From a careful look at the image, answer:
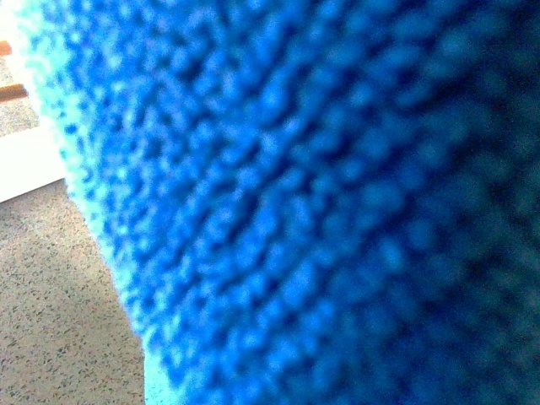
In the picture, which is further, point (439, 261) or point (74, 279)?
point (74, 279)

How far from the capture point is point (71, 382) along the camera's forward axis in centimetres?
25.4

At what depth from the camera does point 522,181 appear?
16mm

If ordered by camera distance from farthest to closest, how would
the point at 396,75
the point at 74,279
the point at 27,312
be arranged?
the point at 74,279, the point at 27,312, the point at 396,75

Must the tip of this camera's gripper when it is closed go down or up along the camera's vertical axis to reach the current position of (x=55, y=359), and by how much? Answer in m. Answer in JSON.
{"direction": "down", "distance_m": 0.099}

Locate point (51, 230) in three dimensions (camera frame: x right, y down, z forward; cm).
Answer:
(-23.2, 2.5, 35.2)

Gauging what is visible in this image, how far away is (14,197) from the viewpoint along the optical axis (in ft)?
1.234

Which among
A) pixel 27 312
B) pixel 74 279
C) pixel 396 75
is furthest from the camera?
pixel 74 279

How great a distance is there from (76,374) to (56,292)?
8.2cm

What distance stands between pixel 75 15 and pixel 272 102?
0.012m

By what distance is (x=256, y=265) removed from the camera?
0.065 feet

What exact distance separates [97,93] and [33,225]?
1.352ft

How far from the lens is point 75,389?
0.825 feet

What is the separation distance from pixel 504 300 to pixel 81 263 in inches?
14.73

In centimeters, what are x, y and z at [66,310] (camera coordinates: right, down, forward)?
(-18.0, 9.2, 29.3)

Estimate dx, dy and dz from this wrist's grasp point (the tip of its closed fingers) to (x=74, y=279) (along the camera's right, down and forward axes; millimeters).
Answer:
(-193, 47, 216)

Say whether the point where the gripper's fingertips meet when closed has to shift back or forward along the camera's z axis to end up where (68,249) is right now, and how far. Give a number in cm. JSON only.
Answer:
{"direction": "forward", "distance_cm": 23.8}

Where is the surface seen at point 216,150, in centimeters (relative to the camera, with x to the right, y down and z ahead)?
(-0.3, -0.3, 1.9)

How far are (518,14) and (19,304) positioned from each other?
1.218 ft

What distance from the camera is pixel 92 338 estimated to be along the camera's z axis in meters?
0.280

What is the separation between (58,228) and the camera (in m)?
0.355

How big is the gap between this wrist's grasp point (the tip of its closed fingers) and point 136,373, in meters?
0.228

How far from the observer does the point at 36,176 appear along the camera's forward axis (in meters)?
0.398

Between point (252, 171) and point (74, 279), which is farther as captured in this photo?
point (74, 279)

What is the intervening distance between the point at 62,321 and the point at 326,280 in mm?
338

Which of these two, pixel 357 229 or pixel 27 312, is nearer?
pixel 357 229

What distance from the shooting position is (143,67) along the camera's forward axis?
1.8cm
